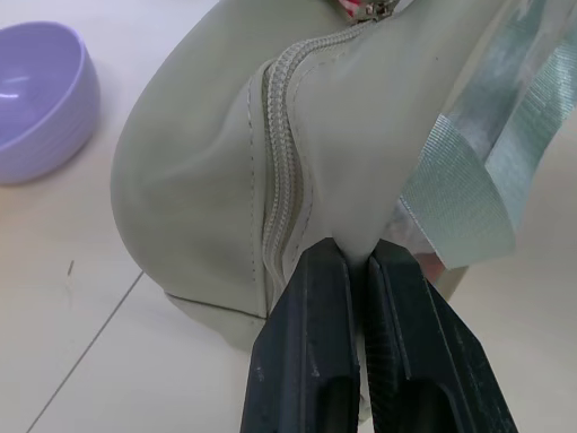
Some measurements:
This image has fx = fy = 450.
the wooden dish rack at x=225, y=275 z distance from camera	Not found
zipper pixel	x=280, y=150
